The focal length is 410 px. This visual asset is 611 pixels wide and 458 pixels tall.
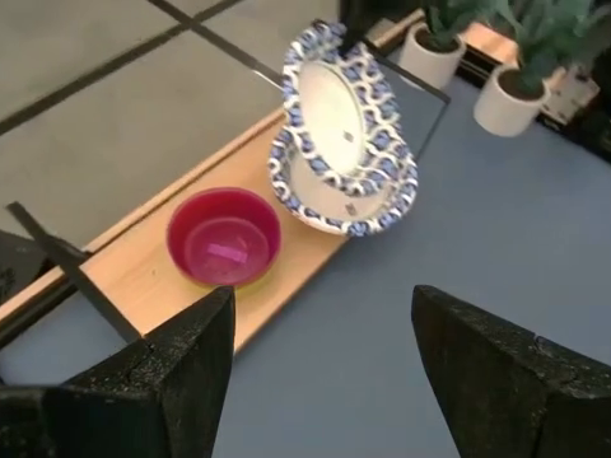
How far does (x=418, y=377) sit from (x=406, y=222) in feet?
0.729

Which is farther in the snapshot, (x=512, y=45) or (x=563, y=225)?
(x=512, y=45)

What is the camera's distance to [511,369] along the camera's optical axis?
68 mm

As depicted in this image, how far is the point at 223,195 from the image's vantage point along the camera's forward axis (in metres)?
0.456

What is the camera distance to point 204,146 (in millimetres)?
1619

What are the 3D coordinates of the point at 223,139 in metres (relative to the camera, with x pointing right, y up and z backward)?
(-0.332, 0.361, -1.651)

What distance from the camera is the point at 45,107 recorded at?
5.279 feet

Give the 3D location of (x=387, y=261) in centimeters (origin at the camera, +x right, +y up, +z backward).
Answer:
(11.2, -4.5, -57.0)

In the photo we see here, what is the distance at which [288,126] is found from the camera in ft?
1.383

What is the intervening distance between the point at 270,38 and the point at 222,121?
0.619 meters

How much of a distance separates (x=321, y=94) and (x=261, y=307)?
251 mm

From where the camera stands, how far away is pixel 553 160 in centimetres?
72.4

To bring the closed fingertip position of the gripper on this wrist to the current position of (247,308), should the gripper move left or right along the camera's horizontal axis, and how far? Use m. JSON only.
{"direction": "left", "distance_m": 0.069}

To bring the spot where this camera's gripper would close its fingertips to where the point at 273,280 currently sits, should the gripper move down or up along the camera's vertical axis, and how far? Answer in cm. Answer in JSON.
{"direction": "down", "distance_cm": 3.9}

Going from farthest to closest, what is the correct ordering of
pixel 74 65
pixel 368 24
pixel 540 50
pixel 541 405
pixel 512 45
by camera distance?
pixel 74 65, pixel 512 45, pixel 540 50, pixel 368 24, pixel 541 405

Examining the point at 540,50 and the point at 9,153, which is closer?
the point at 540,50

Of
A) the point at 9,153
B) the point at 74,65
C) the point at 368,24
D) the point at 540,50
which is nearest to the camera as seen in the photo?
the point at 368,24

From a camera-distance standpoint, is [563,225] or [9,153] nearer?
[563,225]

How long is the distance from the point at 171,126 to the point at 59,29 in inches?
31.79

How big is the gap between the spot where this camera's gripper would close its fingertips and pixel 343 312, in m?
0.421

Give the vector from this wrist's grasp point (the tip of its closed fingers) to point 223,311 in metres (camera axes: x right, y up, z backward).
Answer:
(-0.023, 0.002, 0.021)

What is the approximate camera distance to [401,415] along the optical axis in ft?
1.526

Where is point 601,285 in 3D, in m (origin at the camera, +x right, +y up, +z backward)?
(0.420, -0.081, -0.597)

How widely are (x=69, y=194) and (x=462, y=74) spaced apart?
1.317 meters

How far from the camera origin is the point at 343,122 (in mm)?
499

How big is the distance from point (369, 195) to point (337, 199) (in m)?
0.041

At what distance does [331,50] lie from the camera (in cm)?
46.1
